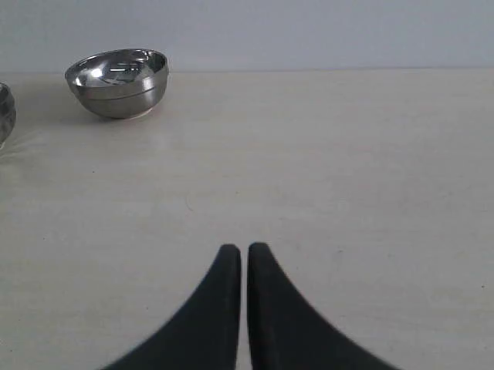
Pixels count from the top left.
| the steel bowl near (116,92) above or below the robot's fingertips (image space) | above |
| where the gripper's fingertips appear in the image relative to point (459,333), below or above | above |
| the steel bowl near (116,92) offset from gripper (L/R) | 16.1 cm to the left |
